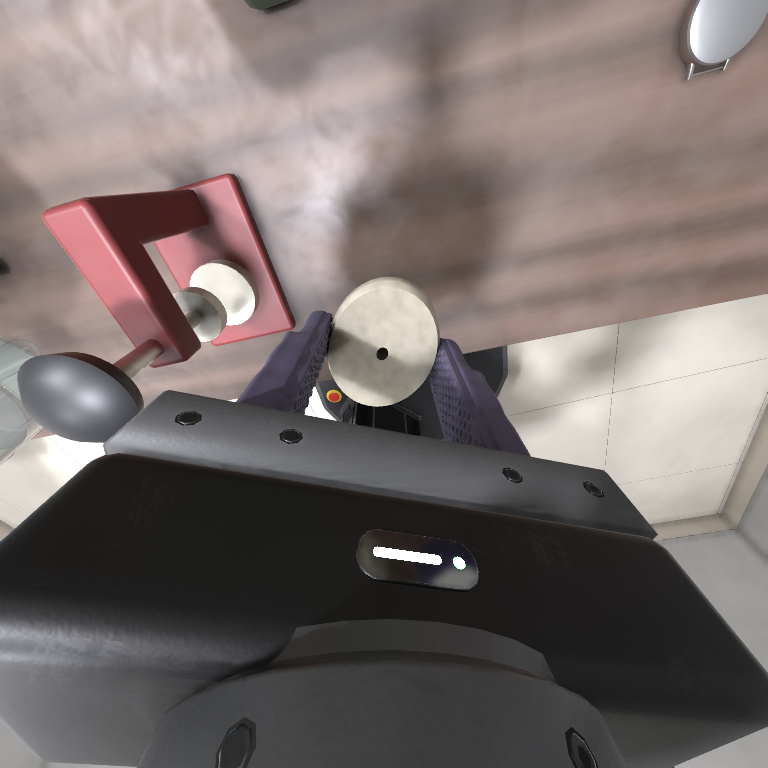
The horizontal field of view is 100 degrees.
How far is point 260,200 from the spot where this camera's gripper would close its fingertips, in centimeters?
15.8

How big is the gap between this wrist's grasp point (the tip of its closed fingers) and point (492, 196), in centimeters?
15.3

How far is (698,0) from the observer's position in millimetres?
179

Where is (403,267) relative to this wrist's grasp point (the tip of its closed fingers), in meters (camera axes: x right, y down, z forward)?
(0.017, -0.075, 0.084)

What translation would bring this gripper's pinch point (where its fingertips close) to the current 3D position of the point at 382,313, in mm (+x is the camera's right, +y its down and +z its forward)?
(0, -13, -24)

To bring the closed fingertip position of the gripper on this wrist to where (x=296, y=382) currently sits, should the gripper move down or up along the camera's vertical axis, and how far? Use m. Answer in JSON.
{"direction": "down", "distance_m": 0.022}

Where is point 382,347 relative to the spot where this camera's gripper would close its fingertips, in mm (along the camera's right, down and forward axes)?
(0, 1, 4)

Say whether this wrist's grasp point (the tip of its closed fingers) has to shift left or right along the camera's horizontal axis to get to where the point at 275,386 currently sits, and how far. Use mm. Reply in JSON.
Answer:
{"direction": "left", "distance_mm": 33}

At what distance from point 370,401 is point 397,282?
0.231 ft

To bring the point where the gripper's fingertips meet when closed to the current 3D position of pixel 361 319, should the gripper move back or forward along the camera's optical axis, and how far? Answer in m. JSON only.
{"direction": "back", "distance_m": 0.022}

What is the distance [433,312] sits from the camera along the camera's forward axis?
163 mm

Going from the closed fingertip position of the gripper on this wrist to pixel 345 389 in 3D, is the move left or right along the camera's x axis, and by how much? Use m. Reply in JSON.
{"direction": "left", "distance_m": 0.021}

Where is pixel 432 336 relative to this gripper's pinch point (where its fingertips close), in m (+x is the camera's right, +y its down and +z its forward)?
(0.026, -0.002, -0.017)

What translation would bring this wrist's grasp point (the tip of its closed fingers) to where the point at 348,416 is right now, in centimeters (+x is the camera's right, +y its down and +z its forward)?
(-10.3, 11.7, 75.7)

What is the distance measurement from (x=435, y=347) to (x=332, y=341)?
0.05 metres

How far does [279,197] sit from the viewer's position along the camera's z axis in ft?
0.79

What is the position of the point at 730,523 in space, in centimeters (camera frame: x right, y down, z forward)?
(180.7, 72.8, 168.2)

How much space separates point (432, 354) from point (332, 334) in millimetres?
54

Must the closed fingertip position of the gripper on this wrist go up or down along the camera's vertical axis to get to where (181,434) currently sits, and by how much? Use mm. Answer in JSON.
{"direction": "down", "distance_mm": 32}

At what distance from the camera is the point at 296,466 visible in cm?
6.1
